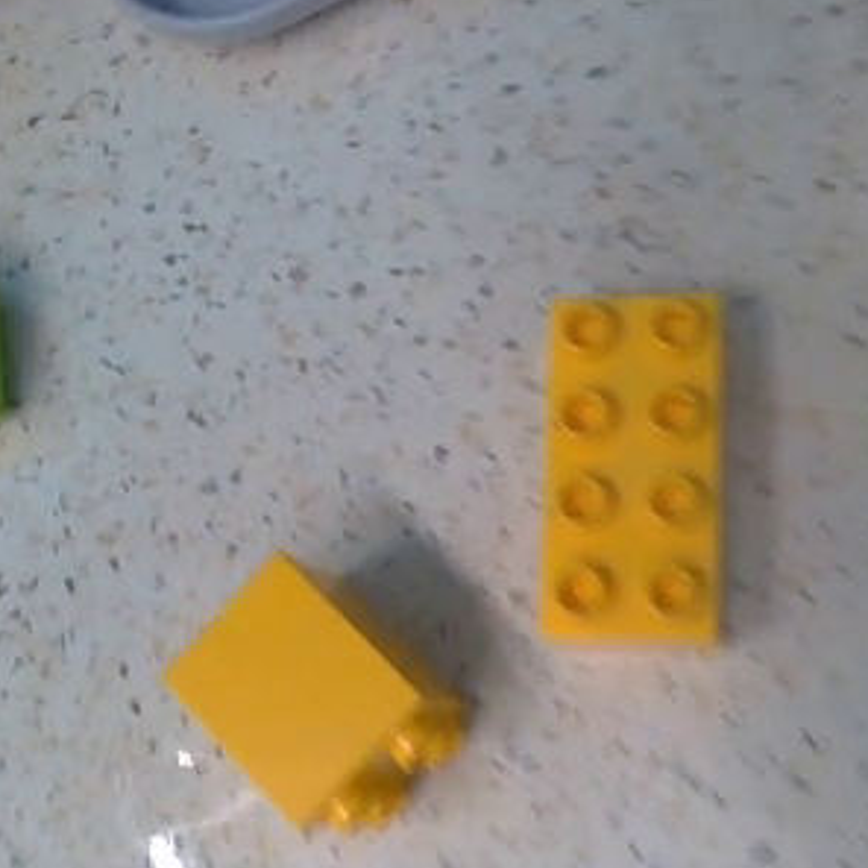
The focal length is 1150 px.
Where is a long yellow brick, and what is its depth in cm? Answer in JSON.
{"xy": [634, 467], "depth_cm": 20.4}
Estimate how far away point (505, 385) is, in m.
0.232
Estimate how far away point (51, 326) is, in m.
0.255
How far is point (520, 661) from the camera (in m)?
0.222
